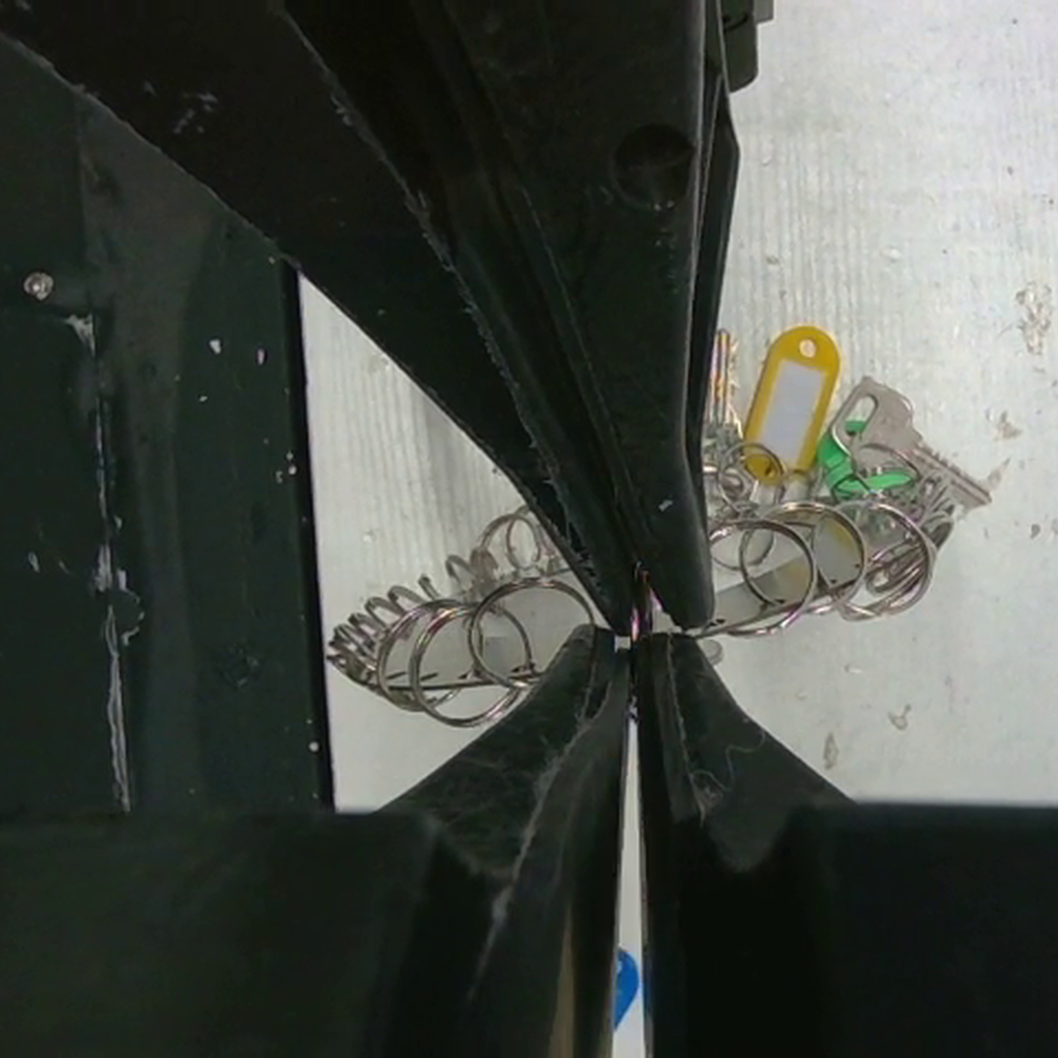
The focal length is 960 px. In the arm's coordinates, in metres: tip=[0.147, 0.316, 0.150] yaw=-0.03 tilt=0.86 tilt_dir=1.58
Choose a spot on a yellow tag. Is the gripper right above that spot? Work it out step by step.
Yellow tag: pixel (796, 386)
Going straight down, the gripper lands at: (657, 578)
Gap right in the picture: about 0.042 m
Gap up in the picture: about 0.059 m
Picture right, in the arm's axes = (cos(yaw), sin(yaw)) = (cos(-0.03), sin(-0.03)) = (1.000, -0.030)
Picture up, in the arm's axes = (-sin(yaw), cos(yaw)) = (0.030, 1.000)
Move = gap right * picture right + gap up * picture up = 0.042 * (1.000, -0.030) + 0.059 * (0.030, 1.000) = (0.044, 0.058) m
Target = tip + move = (0.147, 0.316) + (0.044, 0.058) = (0.191, 0.374) m
Distance to move = sqrt(0.044^2 + 0.058^2) = 0.073 m
Lined up (within 0.02 m)? 0.073 >= 0.02, so no
